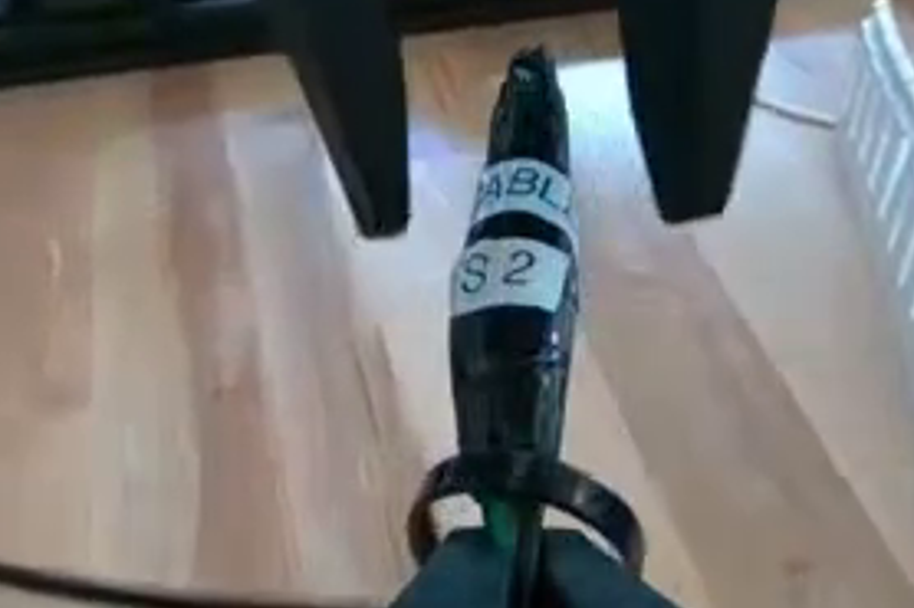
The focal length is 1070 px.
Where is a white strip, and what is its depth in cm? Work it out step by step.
Pixel: (514, 267)
Opposite edges: (454, 277), (565, 272)
Span in pixels = sqrt((565 - 454)^2 + (277 - 272)^2) = 111 px
Real span: about 1.3 cm
Depth = focal length * real span / span in pixels = 1070 * 1.3 / 111 = 12.5 cm
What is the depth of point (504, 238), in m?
0.123
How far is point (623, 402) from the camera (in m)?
0.268
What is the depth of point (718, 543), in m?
0.237
